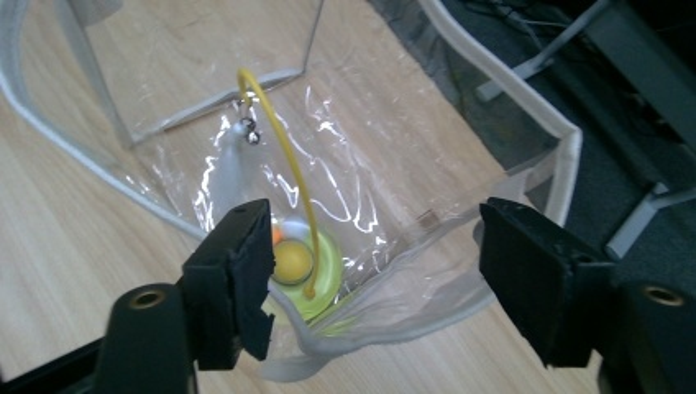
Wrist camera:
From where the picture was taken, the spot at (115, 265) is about 0.29 metres away.
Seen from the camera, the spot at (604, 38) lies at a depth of 1.33 metres.
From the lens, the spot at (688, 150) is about 1.71 metres away.
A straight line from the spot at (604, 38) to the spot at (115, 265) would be 1.69 metres long.
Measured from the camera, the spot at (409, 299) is 0.35 metres away.
